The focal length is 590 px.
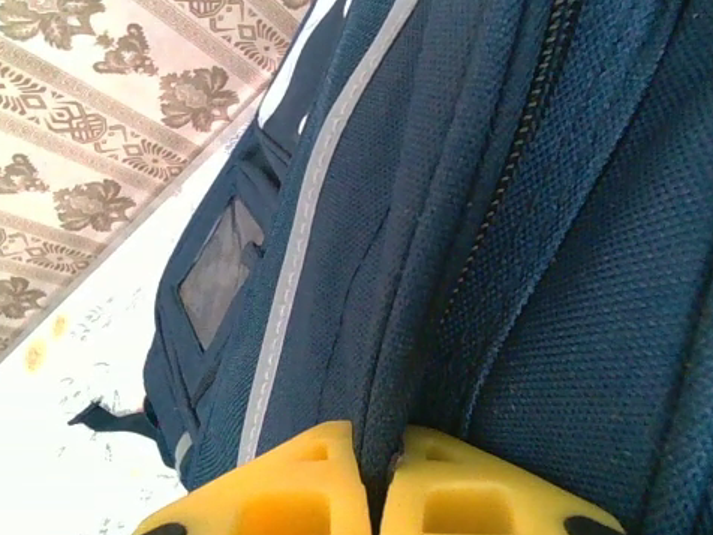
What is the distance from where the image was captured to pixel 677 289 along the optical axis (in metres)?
0.068

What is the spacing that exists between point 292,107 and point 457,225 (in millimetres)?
283

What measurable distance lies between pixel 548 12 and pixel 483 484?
61 millimetres

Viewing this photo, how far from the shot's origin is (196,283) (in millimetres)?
382

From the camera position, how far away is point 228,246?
1.203ft

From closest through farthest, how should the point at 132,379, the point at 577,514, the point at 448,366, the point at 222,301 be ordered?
the point at 577,514
the point at 448,366
the point at 222,301
the point at 132,379

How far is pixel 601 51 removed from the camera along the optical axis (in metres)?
0.077

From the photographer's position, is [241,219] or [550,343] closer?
[550,343]

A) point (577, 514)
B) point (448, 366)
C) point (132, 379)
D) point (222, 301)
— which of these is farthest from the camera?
point (132, 379)

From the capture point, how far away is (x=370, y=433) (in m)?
0.080

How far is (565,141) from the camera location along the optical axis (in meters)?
0.078

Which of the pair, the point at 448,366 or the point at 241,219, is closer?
the point at 448,366

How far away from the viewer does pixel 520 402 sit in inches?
3.11

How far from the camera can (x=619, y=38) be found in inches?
2.99

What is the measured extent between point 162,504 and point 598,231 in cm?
42.5

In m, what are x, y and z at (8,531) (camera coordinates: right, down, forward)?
(-0.299, 0.226, 0.511)

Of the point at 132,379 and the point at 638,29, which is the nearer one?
the point at 638,29

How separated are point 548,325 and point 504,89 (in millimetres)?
32

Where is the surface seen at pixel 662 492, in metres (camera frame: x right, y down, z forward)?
(0.034, 0.025, 0.065)

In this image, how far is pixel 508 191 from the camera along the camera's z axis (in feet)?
0.263

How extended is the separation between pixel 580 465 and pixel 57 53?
0.443 metres

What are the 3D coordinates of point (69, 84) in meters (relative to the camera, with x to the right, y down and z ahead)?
(-0.212, -0.135, 0.425)

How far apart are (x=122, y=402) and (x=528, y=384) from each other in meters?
0.457
